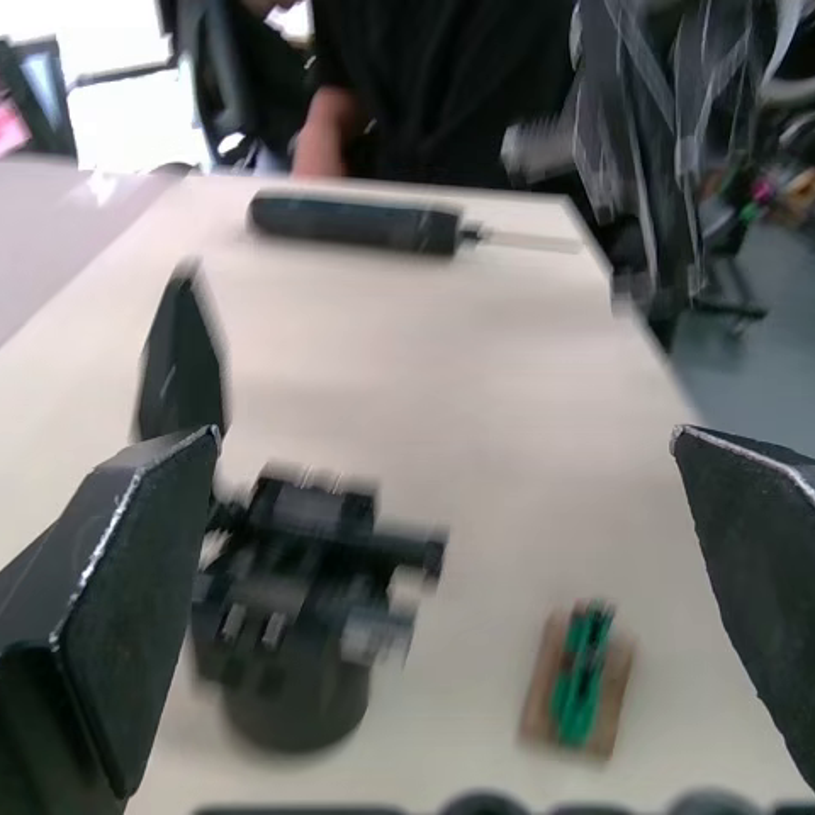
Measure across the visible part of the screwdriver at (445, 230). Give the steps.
Actual size ≈ 28.3 cm
Edge pixels: (249, 213), (579, 243)
Size in pixels = √((579 − 249)² + (243 − 213)²) = 331 px
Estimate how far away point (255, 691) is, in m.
0.171
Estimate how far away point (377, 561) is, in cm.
17.9
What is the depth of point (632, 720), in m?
0.215
